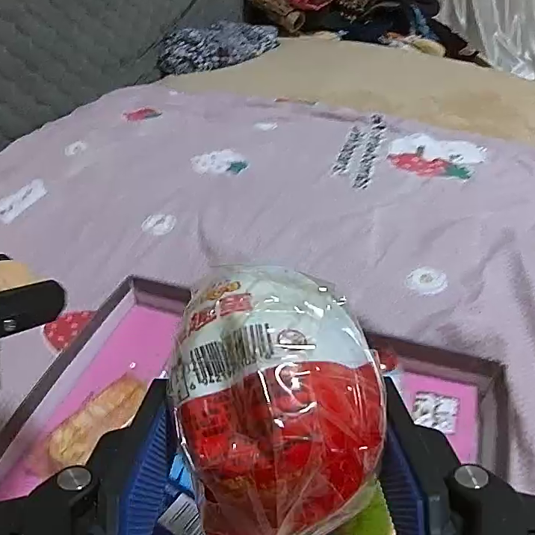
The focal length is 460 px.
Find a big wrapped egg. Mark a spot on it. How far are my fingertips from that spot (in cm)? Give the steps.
Where the fingertips would meet: at (278, 397), depth ≈ 12.9 cm
Big wrapped egg: at (279, 414), depth ≈ 8.8 cm
Forward = object depth - fingertip depth = 8.8 - 12.9 = -4.1 cm
Right of the fingertips ≈ 0.0 cm
Down from the fingertips ≈ -0.8 cm
Distance = √(forward² + right² + down²) = √((-4.1)² + 0.0² + (-0.8)²) = 4.2 cm
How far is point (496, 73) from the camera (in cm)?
116.6
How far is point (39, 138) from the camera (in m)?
0.651
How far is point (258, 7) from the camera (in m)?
1.453
